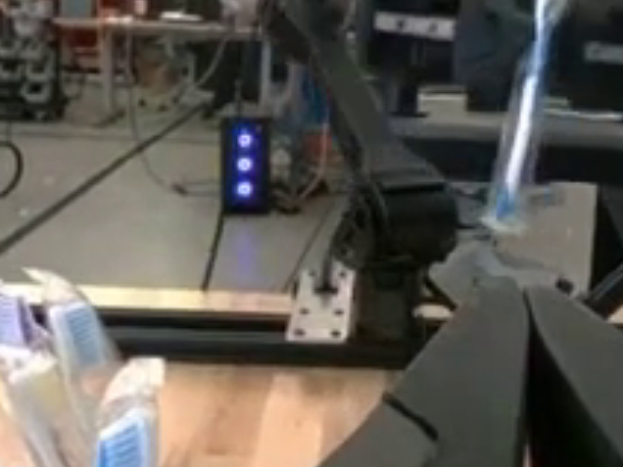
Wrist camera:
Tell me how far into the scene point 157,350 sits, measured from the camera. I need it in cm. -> approx. 79 centimeters
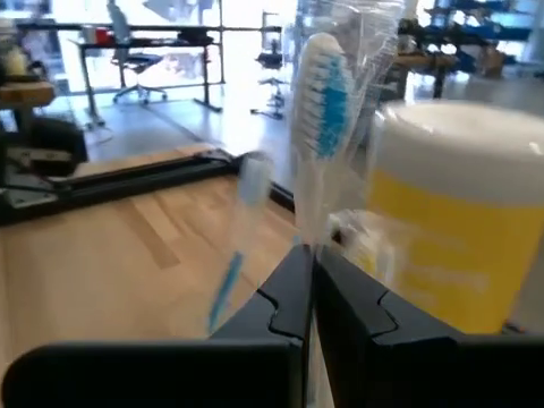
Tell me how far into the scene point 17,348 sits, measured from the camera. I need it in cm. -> approx. 32 centimeters
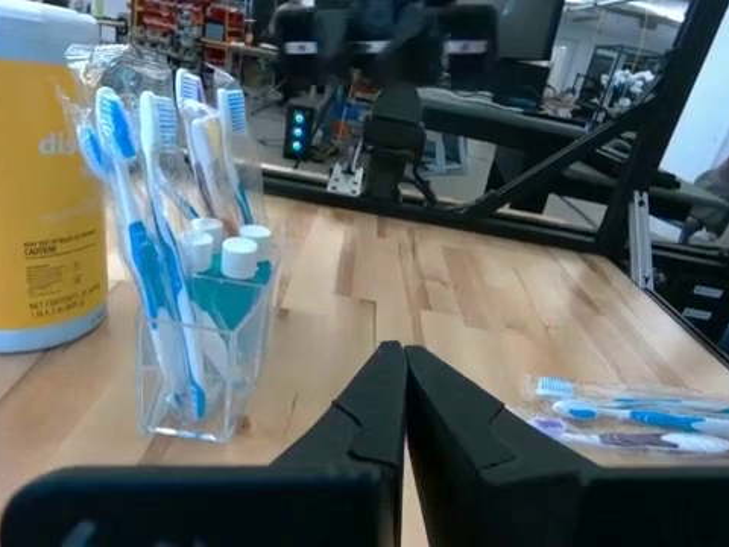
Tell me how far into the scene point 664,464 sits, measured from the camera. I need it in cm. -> approx. 34 centimeters
